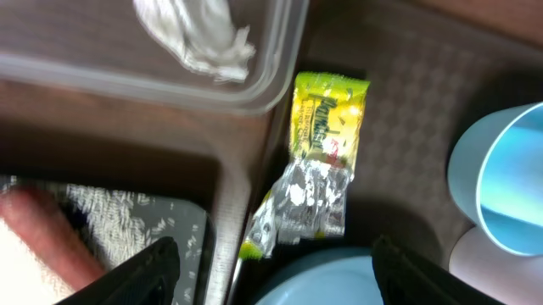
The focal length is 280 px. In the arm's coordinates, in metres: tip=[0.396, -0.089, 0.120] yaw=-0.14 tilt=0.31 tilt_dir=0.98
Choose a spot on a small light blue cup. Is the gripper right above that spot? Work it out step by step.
Small light blue cup: at (495, 174)
Where the gripper would land: (249, 167)
Error right in the picture: about 0.183 m
Error up in the picture: about 0.001 m
Picture right, in the arm's axes = (cos(yaw), sin(yaw)) = (cos(-0.14), sin(-0.14)) = (0.990, -0.140)
Picture up, in the arm's axes = (-sin(yaw), cos(yaw)) = (0.140, 0.990)
Move = error right * picture right + error up * picture up = 0.183 * (0.990, -0.140) + 0.001 * (0.140, 0.990) = (0.181, -0.025) m
Target = tip + move = (0.396, -0.089) + (0.181, -0.025) = (0.577, -0.114) m
Length of the move = sqrt(0.181^2 + (-0.025)^2) = 0.183 m
Lined up (within 0.02 m)? 0.183 >= 0.02, so no
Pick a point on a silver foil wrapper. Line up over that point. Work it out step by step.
Silver foil wrapper: at (300, 213)
Where the gripper would land: (249, 167)
Error right in the picture: about 0.037 m
Error up in the picture: about -0.031 m
Picture right, in the arm's axes = (cos(yaw), sin(yaw)) = (cos(-0.14), sin(-0.14)) = (0.990, -0.140)
Picture up, in the arm's axes = (-sin(yaw), cos(yaw)) = (0.140, 0.990)
Move = error right * picture right + error up * picture up = 0.037 * (0.990, -0.140) + (-0.031) * (0.140, 0.990) = (0.032, -0.036) m
Target = tip + move = (0.396, -0.089) + (0.032, -0.036) = (0.428, -0.125) m
Length of the move = sqrt(0.032^2 + (-0.036)^2) = 0.048 m
Lined up before the move (within 0.02 m)? 0.048 >= 0.02, so no
